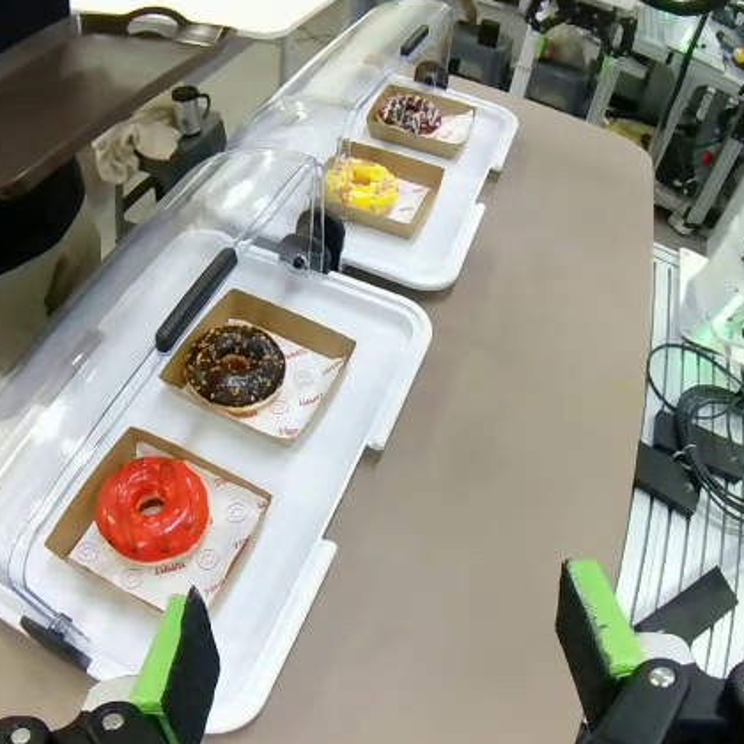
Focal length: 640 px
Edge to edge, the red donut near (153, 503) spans 9 cm.
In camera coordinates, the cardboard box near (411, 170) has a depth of 80 cm.
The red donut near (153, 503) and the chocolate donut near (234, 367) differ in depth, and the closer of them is the red donut.
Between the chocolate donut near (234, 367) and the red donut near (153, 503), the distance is 15 cm.
